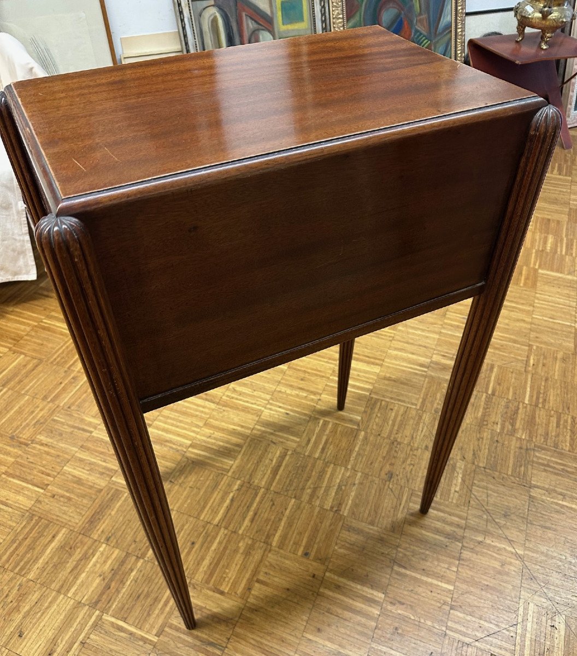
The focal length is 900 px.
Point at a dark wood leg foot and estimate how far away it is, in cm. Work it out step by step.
Position in the image: (111, 390)
Edge pixels: (52, 216), (193, 626)
Size in pixels = sqrt((193 - 52)^2 + (626 - 216)^2) = 434 px
Actual size ≈ 55.0 cm
Depth = focal length * actual size / size in pixels = 900 * 55.0 / 434 = 114.1 cm
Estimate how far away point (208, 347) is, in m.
1.219
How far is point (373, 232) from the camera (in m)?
1.226
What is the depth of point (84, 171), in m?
1.087
